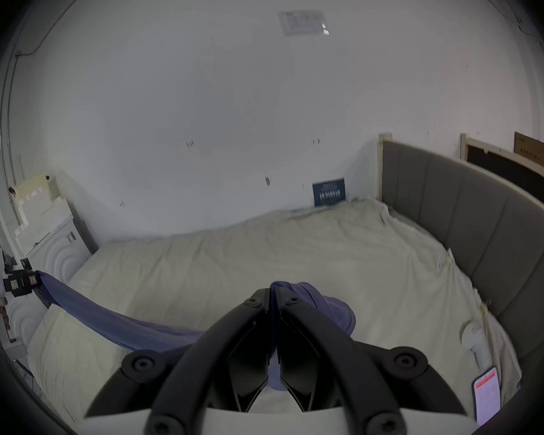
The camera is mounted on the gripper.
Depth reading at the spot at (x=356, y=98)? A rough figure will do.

Close to 70 centimeters.

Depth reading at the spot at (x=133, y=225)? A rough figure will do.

Close to 103 centimeters.

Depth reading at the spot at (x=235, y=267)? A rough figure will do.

Close to 63 centimeters.

